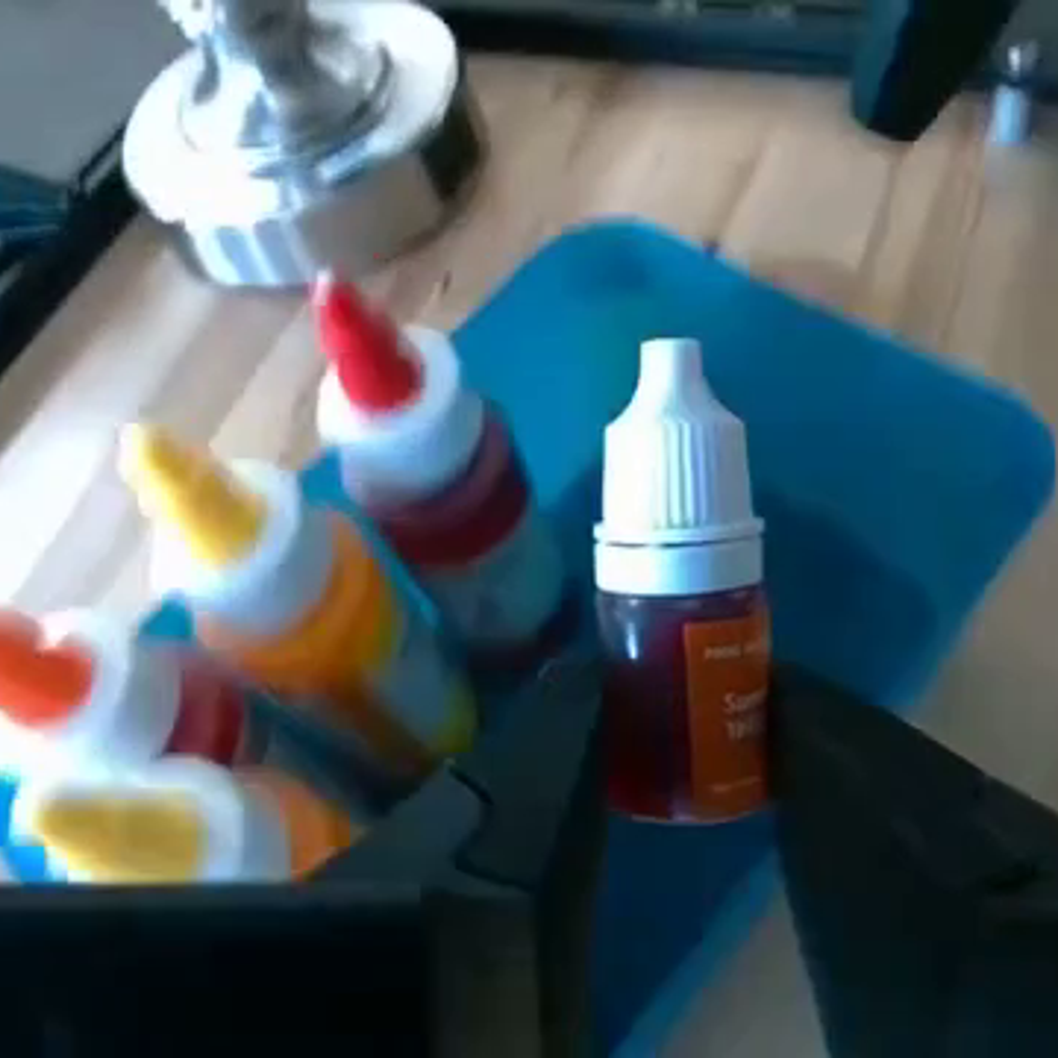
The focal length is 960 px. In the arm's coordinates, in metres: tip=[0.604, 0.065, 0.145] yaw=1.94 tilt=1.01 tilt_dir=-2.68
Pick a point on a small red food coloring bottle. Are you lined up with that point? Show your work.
Small red food coloring bottle: at (683, 630)
Where the gripper would land if lowered vertically: (702, 701)
Offset right in the picture ~ 0.000 m
Offset up in the picture ~ -0.001 m
Picture right, in the arm's axes = (cos(yaw), sin(yaw)) = (cos(1.94), sin(1.94)) = (-0.361, 0.933)
Picture up, in the arm's axes = (-sin(yaw), cos(yaw)) = (-0.933, -0.361)
Move = offset right * picture right + offset up * picture up = 0.000 * (-0.361, 0.933) + (-0.001) * (-0.933, -0.361) = (0.001, 0.000) m
New position = tip + move = (0.604, 0.065) + (0.001, 0.000) = (0.605, 0.065) m
Distance to move = sqrt(0.001**2 + 0.000**2) = 0.001 m
Lined up (within 0.02 m)? 0.001 < 0.02, so yes
